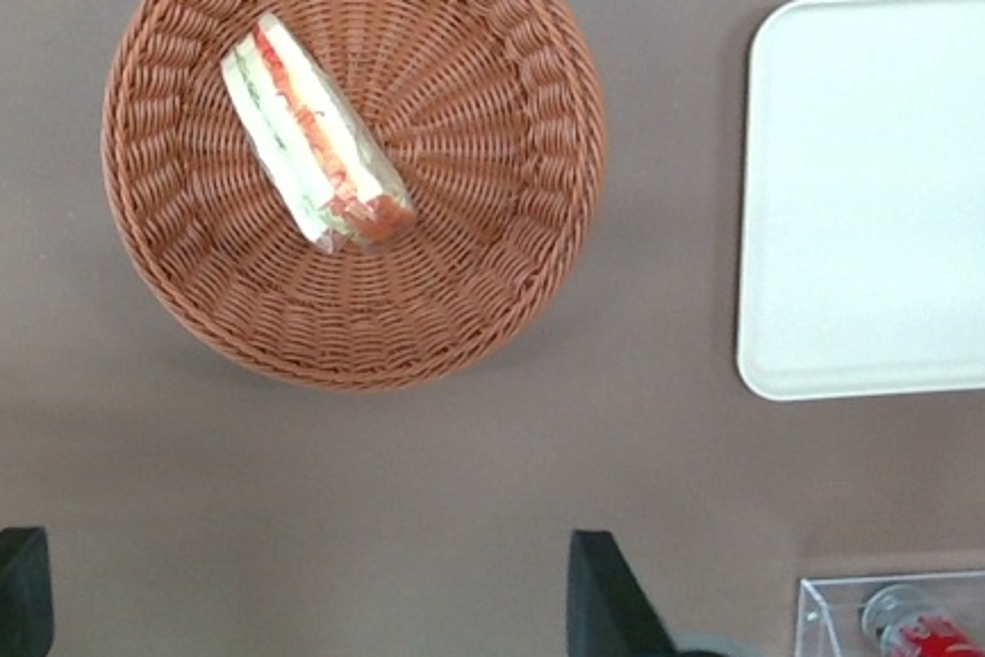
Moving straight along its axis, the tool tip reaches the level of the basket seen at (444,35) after 39.8 cm.
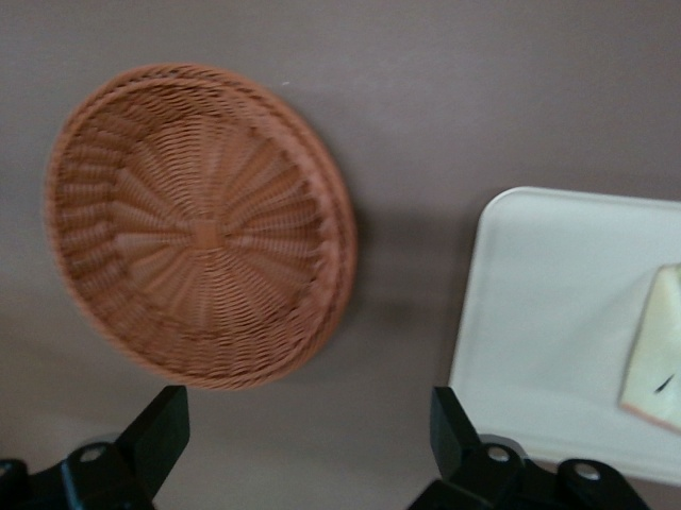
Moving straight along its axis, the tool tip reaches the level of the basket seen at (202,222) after 24.9 cm.
